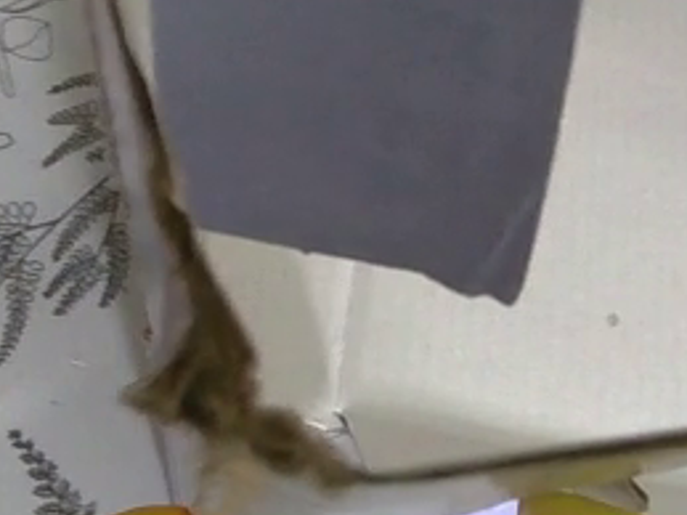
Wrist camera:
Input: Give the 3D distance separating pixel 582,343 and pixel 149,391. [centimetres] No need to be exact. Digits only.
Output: 9
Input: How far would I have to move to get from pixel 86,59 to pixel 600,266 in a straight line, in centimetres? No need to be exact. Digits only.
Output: 11
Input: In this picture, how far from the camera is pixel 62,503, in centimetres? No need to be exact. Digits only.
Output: 16
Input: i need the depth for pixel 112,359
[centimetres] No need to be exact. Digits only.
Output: 17
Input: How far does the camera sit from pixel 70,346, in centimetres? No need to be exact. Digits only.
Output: 17
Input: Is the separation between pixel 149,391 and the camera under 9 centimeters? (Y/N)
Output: N
